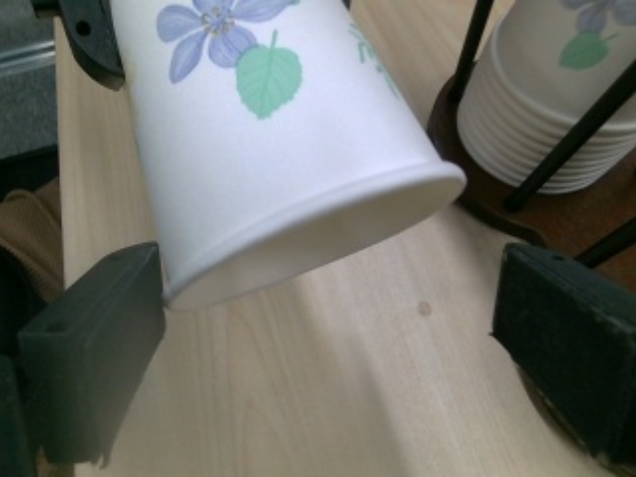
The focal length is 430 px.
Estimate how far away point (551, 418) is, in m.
0.163
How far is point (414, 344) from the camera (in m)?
0.177
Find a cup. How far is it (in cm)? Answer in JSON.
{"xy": [269, 140], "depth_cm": 6.8}
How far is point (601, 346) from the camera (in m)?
0.066
